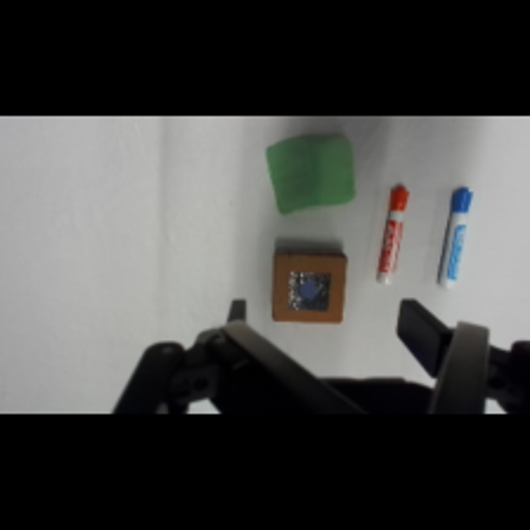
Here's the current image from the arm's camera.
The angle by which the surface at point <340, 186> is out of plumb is 56°.
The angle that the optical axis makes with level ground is 78°.
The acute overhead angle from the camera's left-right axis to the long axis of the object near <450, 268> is 86°.
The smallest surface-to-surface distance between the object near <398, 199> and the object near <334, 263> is 5 cm.
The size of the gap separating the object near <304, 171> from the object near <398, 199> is 5 cm.
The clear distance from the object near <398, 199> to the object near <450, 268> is 6 cm.
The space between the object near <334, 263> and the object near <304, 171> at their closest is 5 cm.
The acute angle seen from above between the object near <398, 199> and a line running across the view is 87°.
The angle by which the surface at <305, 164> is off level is 19°.
